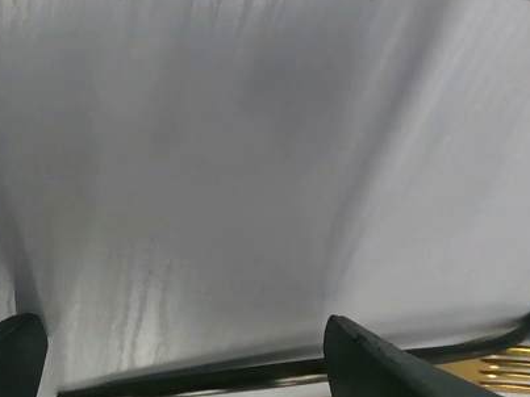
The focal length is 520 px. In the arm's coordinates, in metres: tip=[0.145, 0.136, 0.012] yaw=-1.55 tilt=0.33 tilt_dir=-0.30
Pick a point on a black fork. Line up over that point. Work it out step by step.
Black fork: at (204, 377)
Where the gripper would land: (179, 310)
Error right in the picture ≈ 0.007 m
Error up in the picture ≈ -0.027 m
Picture right, in the arm's axes = (cos(yaw), sin(yaw)) = (cos(-1.55), sin(-1.55)) = (0.021, -1.000)
Picture up, in the arm's axes = (-sin(yaw), cos(yaw)) = (1.000, 0.021)
Move = error right · picture right + error up · picture up = 0.007 · (0.021, -1.000) + (-0.027) · (1.000, 0.021) = (-0.027, -0.008) m
Target = tip + move = (0.145, 0.136) + (-0.027, -0.008) = (0.118, 0.128) m
Distance to move = √((-0.027)² + (-0.008)²) = 0.028 m
Lined up before moving (within 0.02 m)? 0.028 ≥ 0.02, so no
